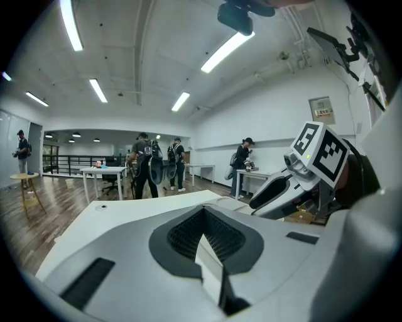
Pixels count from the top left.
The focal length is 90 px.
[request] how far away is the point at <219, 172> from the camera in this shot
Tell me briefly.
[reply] I'd estimate 11.5ft.
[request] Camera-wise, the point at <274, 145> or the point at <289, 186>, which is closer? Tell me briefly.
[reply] That's the point at <289, 186>.
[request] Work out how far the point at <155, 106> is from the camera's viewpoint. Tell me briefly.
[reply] About 12.5ft.
